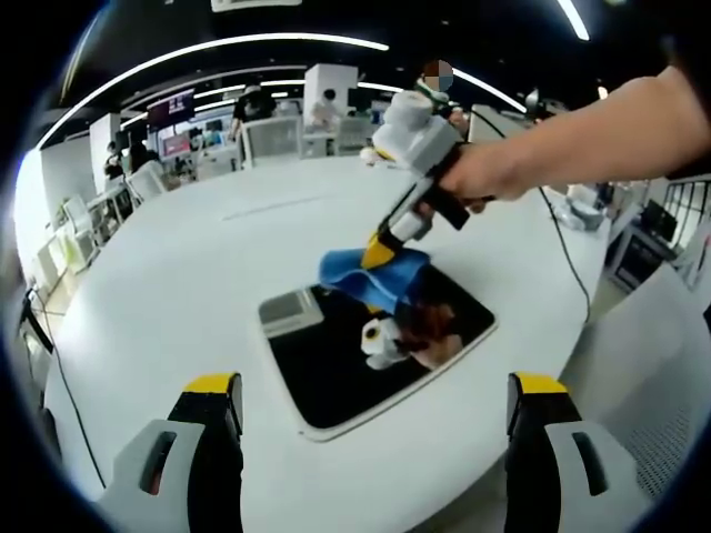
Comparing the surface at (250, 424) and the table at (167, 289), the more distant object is the table at (167, 289).
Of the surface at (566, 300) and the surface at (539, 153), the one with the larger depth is the surface at (566, 300).
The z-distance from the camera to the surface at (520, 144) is 0.162 m.
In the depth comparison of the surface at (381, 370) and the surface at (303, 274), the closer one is the surface at (381, 370).
